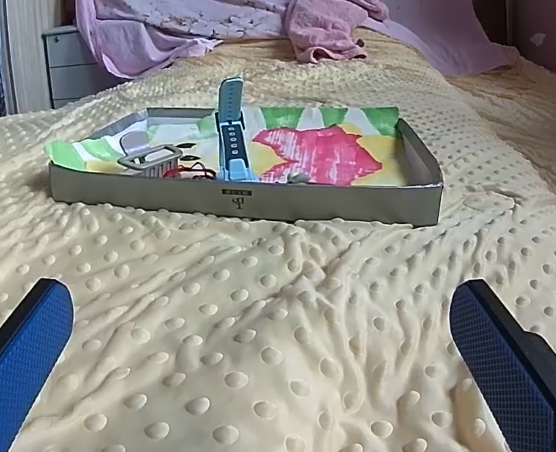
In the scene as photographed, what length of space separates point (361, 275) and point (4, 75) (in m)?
1.484

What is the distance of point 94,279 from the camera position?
288 millimetres

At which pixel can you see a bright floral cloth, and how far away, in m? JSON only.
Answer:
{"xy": [327, 151], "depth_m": 0.518}

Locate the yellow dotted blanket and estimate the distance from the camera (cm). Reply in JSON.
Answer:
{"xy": [254, 393], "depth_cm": 20.0}

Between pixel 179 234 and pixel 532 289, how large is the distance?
0.256 meters

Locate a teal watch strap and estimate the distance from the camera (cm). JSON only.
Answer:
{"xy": [232, 129], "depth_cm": 37.6}

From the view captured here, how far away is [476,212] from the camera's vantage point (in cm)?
36.3

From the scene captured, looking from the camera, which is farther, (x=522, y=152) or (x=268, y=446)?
(x=522, y=152)

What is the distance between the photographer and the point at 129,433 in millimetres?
181

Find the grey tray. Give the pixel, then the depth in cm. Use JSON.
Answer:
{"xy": [246, 204], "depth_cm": 35.6}

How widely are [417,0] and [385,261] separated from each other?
5.570 feet

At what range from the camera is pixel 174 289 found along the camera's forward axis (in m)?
0.281

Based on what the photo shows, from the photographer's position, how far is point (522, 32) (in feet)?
5.212

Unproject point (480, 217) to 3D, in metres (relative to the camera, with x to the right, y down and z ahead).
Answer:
(0.168, -0.002, 0.349)

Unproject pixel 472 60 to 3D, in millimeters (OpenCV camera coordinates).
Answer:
(704, -563, 1416)

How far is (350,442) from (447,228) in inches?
8.06

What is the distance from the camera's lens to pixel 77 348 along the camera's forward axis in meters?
0.226

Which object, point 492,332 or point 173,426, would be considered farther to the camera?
point 173,426

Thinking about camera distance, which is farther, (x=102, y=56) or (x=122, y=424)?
(x=102, y=56)

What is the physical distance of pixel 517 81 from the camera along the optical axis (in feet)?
4.060

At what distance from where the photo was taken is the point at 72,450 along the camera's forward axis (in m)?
0.169
